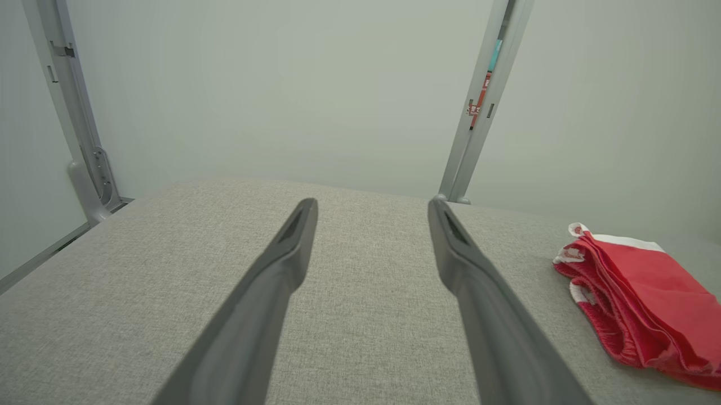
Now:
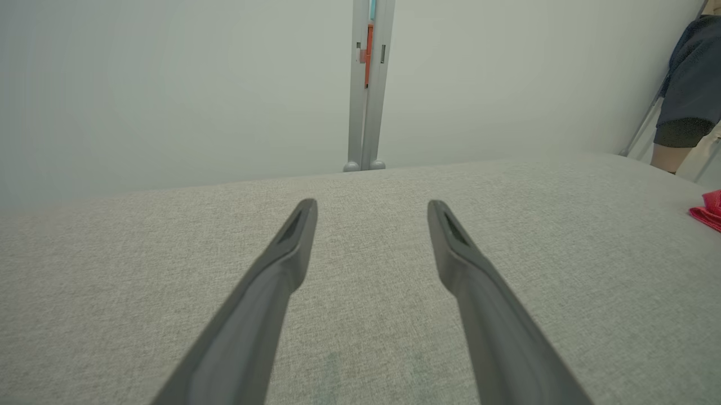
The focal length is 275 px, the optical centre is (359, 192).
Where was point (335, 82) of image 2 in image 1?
[444, 127]
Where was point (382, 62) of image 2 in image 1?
[488, 116]
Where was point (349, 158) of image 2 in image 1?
[439, 191]
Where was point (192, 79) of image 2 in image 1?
[338, 108]
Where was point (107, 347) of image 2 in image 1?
[315, 265]
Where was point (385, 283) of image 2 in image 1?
hidden
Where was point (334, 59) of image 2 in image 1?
[448, 109]
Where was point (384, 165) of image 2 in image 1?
[469, 203]
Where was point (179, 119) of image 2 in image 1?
[320, 135]
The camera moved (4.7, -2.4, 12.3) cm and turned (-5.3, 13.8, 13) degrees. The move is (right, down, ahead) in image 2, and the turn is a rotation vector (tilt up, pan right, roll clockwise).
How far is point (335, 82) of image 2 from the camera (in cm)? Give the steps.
Match in image 1: (444, 127)
Lens distortion: small
Without the rotation = (444, 127) rotated by (5.3, -13.8, -13) degrees = (358, 92)
Disparity in x = 358 − 335 = 23 px
Pixels from centre = 358 − 359 = -1 px
Depth = (focal length × move right − pixels from centre × move ahead) ÷ disparity = (275 × 4.7 − (-1) × 12.3) ÷ 23 = (1292.5 − (-12.3)) ÷ 23 = 1304.8 ÷ 23 = 56.7 cm
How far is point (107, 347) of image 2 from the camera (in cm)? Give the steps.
Match in image 1: (315, 265)
Lens distortion: too large to triangulate
Estimated depth ≈ 14.8 cm
